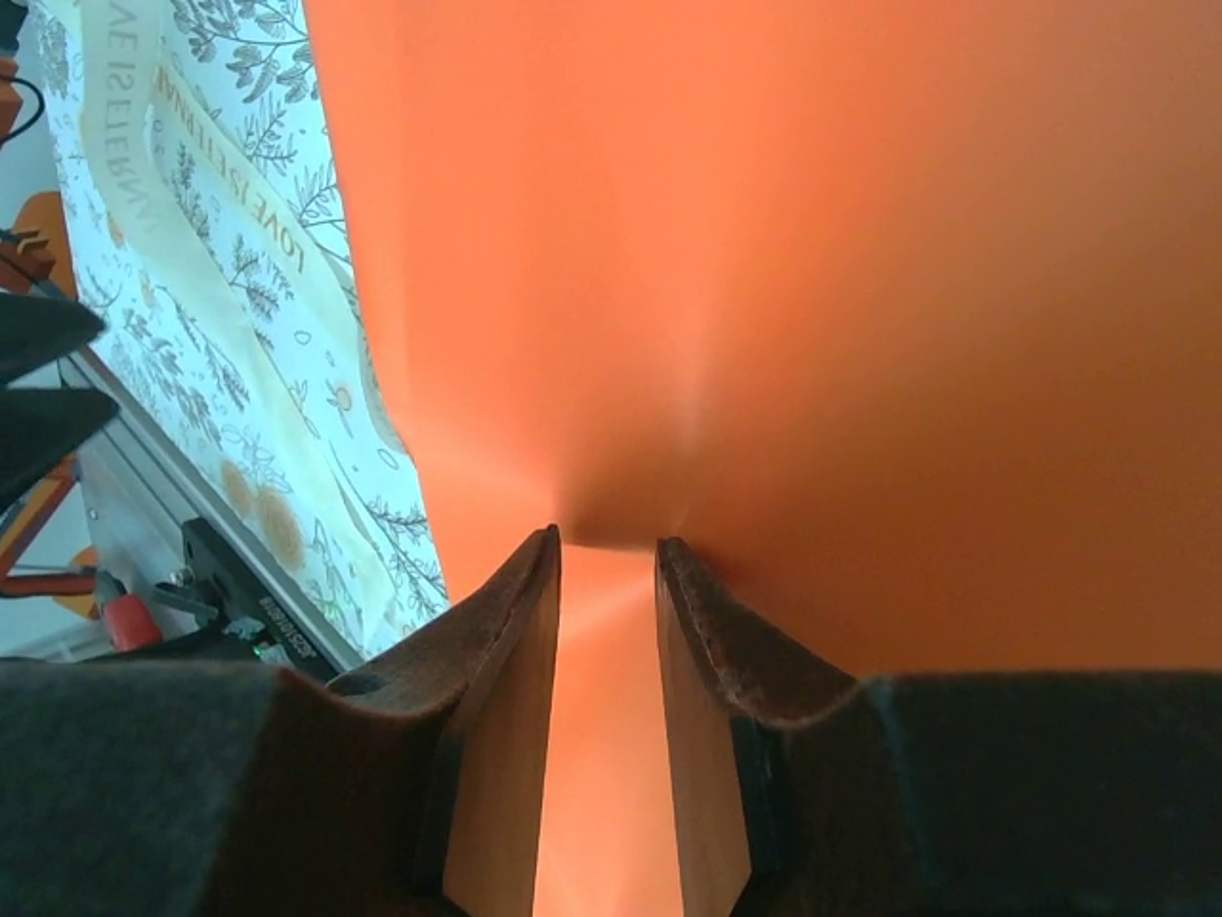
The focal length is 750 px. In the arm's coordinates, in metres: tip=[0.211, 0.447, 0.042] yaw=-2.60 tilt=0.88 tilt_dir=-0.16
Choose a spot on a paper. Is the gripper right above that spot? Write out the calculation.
Paper: pixel (802, 249)
Going straight down, the gripper lands at: (624, 542)
Error right in the image ~ 0.027 m
Error up in the image ~ 0.058 m
Image right, in the arm's axes = (cos(yaw), sin(yaw)) = (cos(-2.60), sin(-2.60)) = (-0.857, -0.516)
Image up, in the arm's axes = (-sin(yaw), cos(yaw)) = (0.516, -0.857)
Move = error right * image right + error up * image up = 0.027 * (-0.857, -0.516) + 0.058 * (0.516, -0.857) = (0.007, -0.064) m
Goal = tip + move = (0.211, 0.447) + (0.007, -0.064) = (0.218, 0.383) m
Distance to move = sqrt(0.007**2 + (-0.064)**2) = 0.064 m
Lined up (within 0.02 m)? 0.064 >= 0.02, so no
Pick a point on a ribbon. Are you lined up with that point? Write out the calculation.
Ribbon: pixel (188, 260)
Going straight down, the gripper lands at: (624, 542)
Error right in the image ~ -0.262 m
Error up in the image ~ 0.038 m
Image right, in the arm's axes = (cos(yaw), sin(yaw)) = (cos(-2.60), sin(-2.60)) = (-0.857, -0.516)
Image up, in the arm's axes = (-sin(yaw), cos(yaw)) = (0.516, -0.857)
Move = error right * image right + error up * image up = -0.262 * (-0.857, -0.516) + 0.038 * (0.516, -0.857) = (0.244, 0.103) m
Goal = tip + move = (0.211, 0.447) + (0.244, 0.103) = (0.455, 0.550) m
Distance to move = sqrt(0.244**2 + 0.103**2) = 0.265 m
Lined up (within 0.02 m)? 0.265 >= 0.02, so no
